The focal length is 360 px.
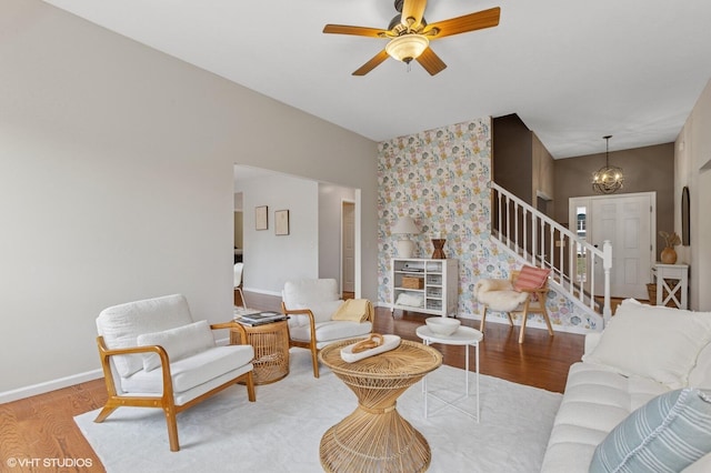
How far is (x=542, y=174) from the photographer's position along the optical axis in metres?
6.75

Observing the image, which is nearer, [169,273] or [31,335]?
[31,335]

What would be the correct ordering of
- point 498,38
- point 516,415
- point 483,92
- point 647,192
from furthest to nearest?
point 647,192 > point 483,92 > point 498,38 > point 516,415

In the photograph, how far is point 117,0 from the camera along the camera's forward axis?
2.65 m

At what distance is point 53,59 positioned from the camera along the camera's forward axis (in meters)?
2.74

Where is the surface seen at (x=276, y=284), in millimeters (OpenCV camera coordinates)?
(-1684, 1025, 7531)

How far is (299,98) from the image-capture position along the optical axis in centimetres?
439

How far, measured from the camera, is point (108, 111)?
303 cm

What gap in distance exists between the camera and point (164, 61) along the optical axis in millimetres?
3391

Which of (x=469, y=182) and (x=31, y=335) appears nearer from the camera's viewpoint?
(x=31, y=335)

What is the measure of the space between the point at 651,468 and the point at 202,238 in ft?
12.1

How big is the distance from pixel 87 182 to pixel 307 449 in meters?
2.68

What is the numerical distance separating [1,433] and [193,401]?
3.86 feet

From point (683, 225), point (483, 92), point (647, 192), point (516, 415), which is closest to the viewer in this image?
point (516, 415)

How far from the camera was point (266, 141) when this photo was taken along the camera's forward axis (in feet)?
14.1

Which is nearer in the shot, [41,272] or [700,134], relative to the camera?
[41,272]

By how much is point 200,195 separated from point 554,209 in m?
7.16

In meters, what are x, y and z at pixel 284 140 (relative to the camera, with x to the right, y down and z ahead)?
(-0.90, -1.23, 4.55)

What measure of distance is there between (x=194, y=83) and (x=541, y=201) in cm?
671

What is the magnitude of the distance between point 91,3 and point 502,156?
5.66 meters

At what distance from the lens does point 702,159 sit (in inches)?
162

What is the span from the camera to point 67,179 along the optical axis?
280cm

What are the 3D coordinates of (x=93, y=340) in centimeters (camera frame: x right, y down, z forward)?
(-217, 86, 294)
